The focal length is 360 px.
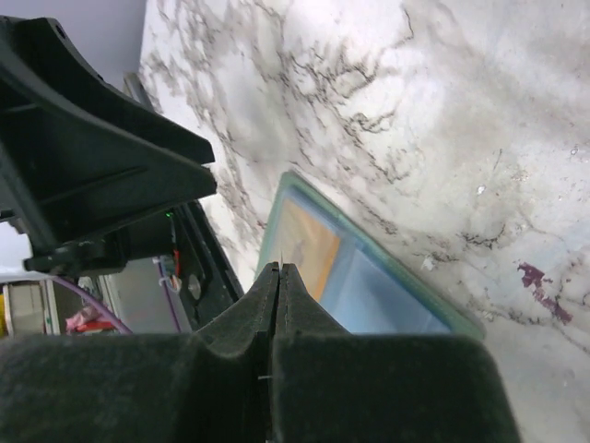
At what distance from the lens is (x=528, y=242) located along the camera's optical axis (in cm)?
14.0

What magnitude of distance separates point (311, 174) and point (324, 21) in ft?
0.302

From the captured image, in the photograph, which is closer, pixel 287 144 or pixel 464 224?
pixel 464 224

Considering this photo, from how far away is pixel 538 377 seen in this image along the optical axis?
143mm

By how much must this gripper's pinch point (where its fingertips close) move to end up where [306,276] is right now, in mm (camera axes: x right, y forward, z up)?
(11, 89, -15)

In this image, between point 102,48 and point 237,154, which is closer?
point 237,154

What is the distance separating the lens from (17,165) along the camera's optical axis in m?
0.148

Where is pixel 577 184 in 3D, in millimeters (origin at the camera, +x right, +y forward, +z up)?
(98, 126, 14)

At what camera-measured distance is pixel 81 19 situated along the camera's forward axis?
0.485 metres

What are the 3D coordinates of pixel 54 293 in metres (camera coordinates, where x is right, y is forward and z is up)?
(-1.399, 2.056, -0.396)

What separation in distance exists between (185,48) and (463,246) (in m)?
0.351

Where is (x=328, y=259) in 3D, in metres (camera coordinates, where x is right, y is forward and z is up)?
(0.019, 0.219, -0.022)

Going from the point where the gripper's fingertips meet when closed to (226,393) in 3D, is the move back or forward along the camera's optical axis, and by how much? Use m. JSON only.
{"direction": "back", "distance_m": 0.098}

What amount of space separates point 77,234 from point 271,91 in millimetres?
163

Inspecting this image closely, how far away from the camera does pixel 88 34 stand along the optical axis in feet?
1.647

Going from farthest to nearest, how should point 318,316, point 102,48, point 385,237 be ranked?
point 102,48, point 385,237, point 318,316

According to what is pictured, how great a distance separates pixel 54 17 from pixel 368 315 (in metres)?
0.552

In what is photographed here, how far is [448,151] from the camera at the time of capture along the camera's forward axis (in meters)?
0.162

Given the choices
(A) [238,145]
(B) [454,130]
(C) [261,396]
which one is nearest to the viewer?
(C) [261,396]

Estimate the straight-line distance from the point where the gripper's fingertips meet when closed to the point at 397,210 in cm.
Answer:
7.5

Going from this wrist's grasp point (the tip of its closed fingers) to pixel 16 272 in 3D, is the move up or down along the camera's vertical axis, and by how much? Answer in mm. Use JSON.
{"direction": "down", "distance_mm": 27}

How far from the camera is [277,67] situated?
10.04 inches

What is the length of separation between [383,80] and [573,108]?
0.285 feet

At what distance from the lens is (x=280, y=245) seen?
254 mm

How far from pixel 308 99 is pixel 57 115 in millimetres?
141

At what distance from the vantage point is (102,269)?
1.252 feet

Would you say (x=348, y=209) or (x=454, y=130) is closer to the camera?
(x=454, y=130)
